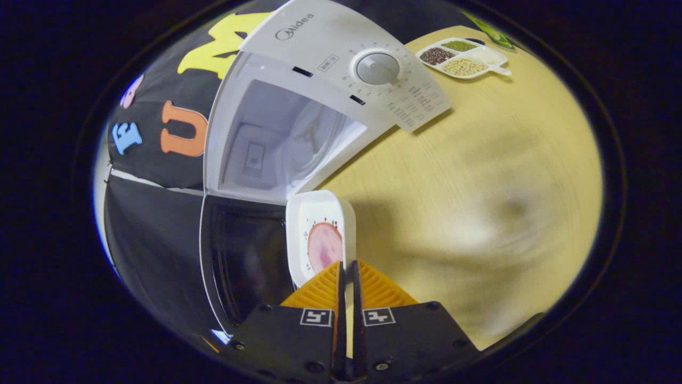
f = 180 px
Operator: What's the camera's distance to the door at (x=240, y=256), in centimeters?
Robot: 27.1 cm
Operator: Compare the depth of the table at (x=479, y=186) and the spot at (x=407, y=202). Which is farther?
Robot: the spot at (x=407, y=202)
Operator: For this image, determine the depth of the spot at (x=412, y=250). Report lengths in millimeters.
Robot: 189 mm
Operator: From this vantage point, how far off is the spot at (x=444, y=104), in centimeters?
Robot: 14.0 cm
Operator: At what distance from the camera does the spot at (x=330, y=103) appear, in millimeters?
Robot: 178 mm
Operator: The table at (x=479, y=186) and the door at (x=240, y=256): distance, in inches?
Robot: 15.7 in
